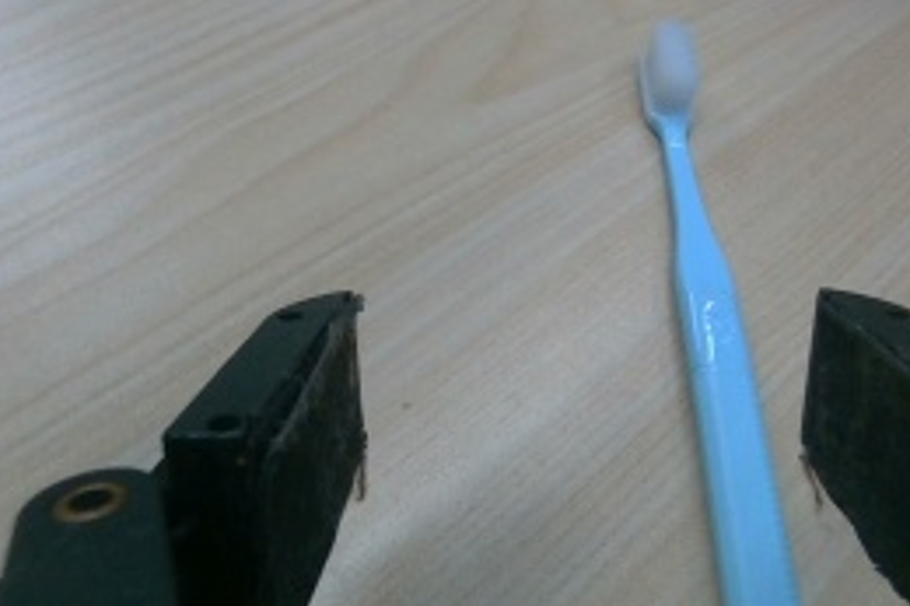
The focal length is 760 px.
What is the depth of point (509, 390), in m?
0.150
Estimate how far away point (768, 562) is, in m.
0.129
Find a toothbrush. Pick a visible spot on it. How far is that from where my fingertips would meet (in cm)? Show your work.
Where the fingertips would meet: at (589, 338), depth: about 11.4 cm
Toothbrush: at (754, 555), depth: about 13.0 cm
Forward = object depth - fingertip depth = 13.0 - 11.4 = 1.6 cm
Right of the fingertips: about 3.0 cm
Down from the fingertips: about 3.8 cm
Total distance = sqrt(forward^2 + right^2 + down^2) = sqrt(1.6^2 + 3.0^2 + 3.8^2) = 5.1 cm
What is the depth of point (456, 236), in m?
0.171
